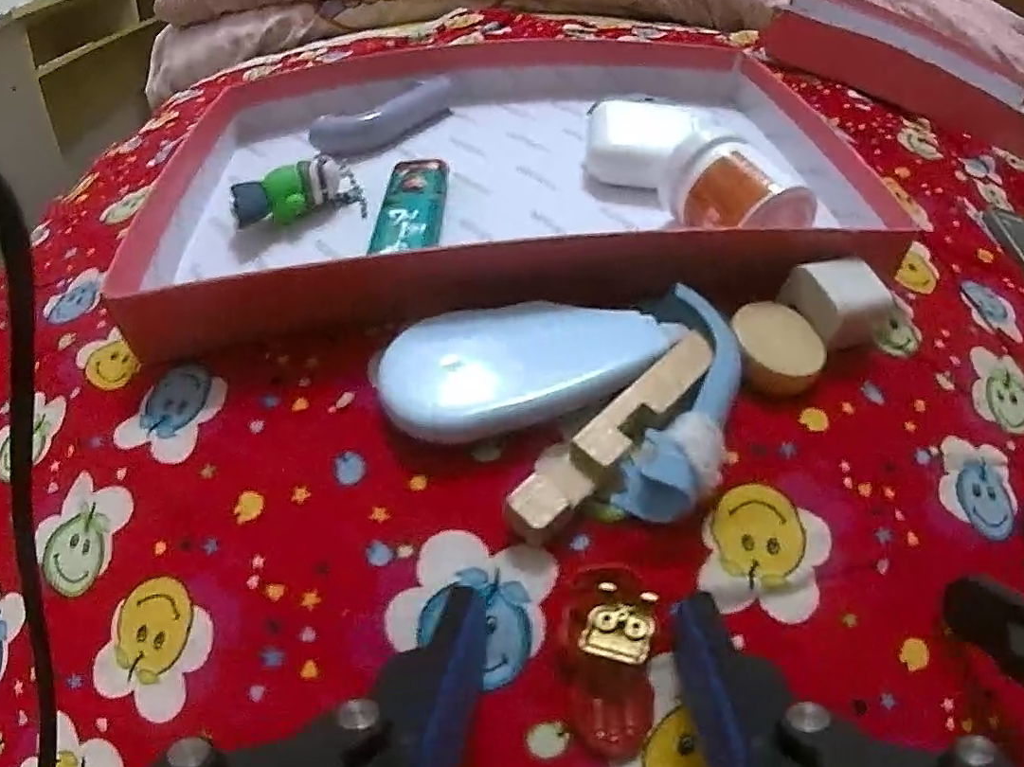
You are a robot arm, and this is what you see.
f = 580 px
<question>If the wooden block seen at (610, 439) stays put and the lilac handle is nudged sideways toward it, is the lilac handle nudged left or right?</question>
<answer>right</answer>
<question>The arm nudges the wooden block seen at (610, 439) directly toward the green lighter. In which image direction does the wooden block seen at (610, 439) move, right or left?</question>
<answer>left</answer>
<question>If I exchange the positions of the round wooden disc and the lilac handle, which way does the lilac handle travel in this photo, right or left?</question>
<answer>right</answer>
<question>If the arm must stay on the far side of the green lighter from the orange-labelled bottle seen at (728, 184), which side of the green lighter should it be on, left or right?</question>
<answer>left</answer>
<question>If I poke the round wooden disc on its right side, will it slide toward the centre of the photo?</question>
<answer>yes</answer>
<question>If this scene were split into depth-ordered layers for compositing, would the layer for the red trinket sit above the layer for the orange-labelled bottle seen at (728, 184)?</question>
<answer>yes</answer>
